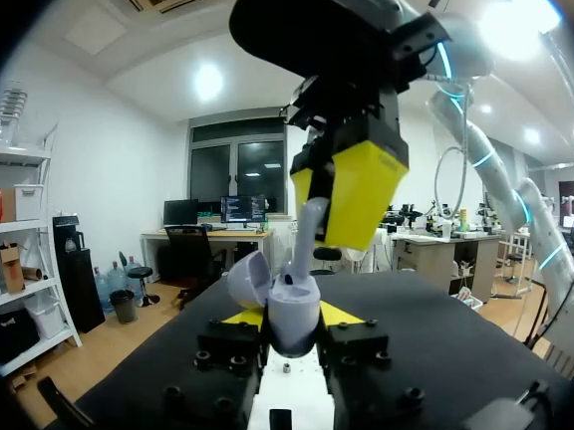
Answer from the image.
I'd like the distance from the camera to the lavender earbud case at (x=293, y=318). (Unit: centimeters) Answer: 8.4
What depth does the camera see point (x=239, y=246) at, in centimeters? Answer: 240.5
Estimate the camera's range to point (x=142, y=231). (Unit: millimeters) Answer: 2300
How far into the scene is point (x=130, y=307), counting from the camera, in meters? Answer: 1.379
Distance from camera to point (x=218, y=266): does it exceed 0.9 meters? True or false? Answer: true
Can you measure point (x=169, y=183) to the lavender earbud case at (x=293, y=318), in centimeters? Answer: 341.6
